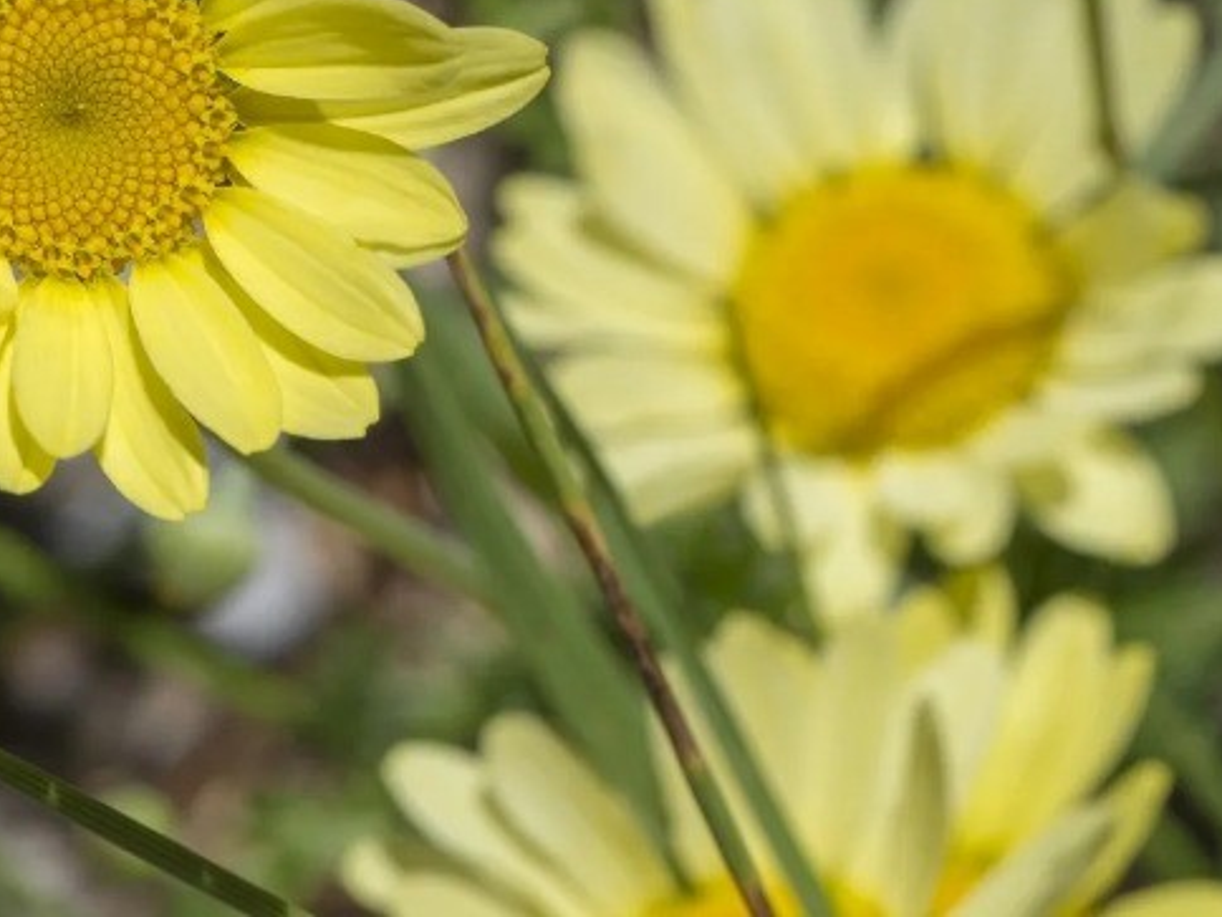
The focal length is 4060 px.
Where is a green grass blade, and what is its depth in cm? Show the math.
Position in the image: (523, 572)
Edges: (427, 314), (655, 834)
Span in the image = √((655 - 427)² + (834 - 314)²) = 568 px
Actual span ≈ 3.1 cm
Depth = focal length · actual span / span in the image = 4060 · 3.1 / 568 = 22.2 cm
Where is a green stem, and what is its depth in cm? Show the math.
Position in the image: (372, 524)
Edges: (251, 455), (491, 599)
Span in the image = √((491 - 251)² + (599 - 455)²) = 280 px
Actual span ≈ 1.5 cm
Depth = focal length · actual span / span in the image = 4060 · 1.5 / 280 = 21.8 cm
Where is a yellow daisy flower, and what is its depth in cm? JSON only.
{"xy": [94, 92], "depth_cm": 18.7}
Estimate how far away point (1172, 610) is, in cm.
27.9
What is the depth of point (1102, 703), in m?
0.225
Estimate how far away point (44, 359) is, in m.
0.183
